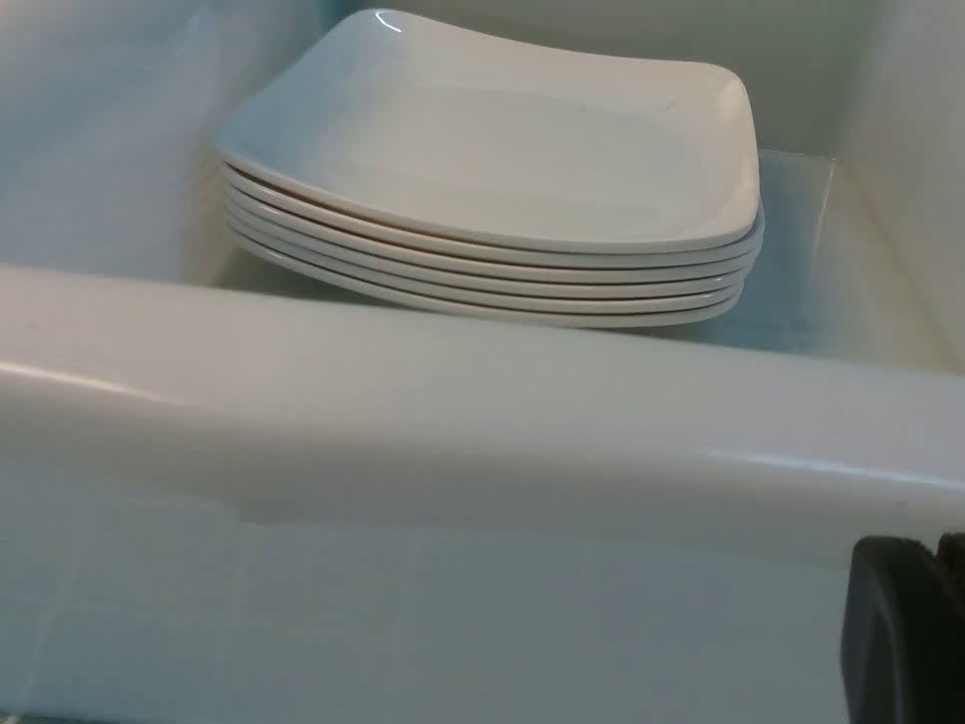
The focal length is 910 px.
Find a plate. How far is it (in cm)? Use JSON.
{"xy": [464, 134], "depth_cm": 45.4}
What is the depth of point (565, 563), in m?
0.149
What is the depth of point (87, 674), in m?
0.214
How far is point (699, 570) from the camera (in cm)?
14.8
